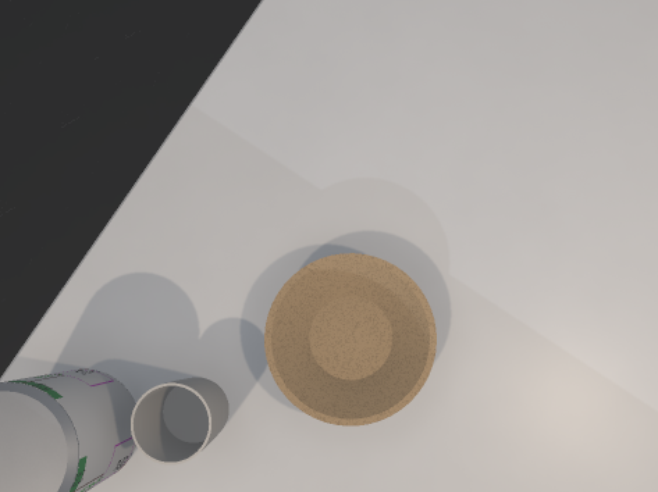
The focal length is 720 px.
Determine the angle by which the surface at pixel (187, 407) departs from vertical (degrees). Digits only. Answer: 90
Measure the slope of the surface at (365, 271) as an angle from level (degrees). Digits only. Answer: 45
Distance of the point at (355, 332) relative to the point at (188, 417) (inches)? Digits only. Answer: 4.7
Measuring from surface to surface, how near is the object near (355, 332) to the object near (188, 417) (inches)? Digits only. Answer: 1.4
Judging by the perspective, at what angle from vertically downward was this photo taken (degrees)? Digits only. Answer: 6
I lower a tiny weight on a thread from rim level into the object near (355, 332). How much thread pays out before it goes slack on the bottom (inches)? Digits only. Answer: 0.9
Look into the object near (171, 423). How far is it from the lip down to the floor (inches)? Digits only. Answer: 2.2
